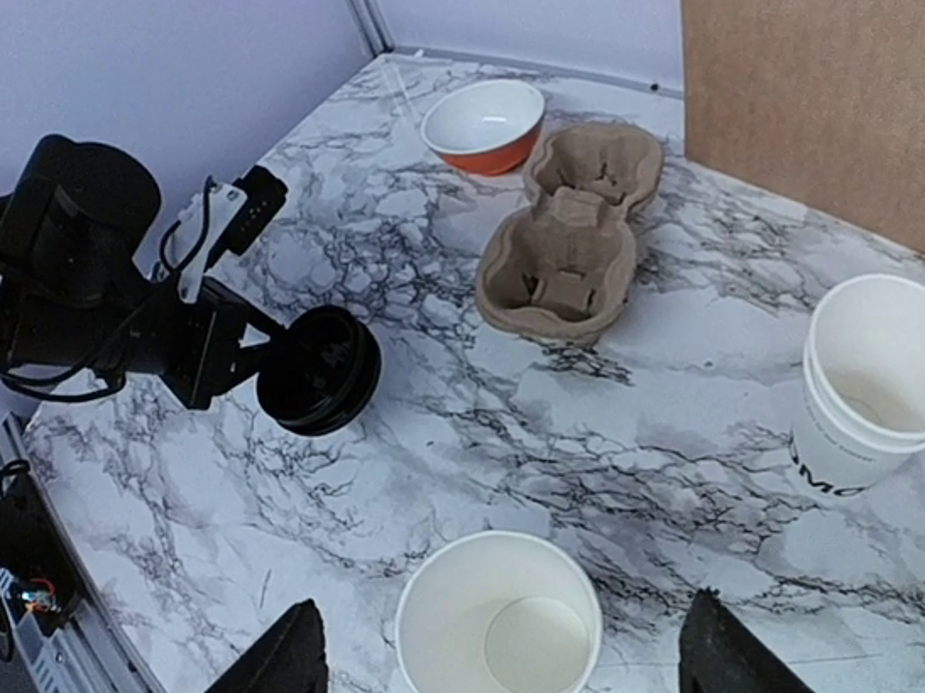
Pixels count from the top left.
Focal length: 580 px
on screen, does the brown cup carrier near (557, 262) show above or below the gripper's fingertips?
In the image, the brown cup carrier near (557, 262) is above the gripper's fingertips.
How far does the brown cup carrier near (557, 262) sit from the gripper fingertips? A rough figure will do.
Close to 0.36 meters.
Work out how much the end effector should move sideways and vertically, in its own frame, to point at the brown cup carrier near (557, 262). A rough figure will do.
Move the gripper 0.05 meters to the right and 0.05 meters down.
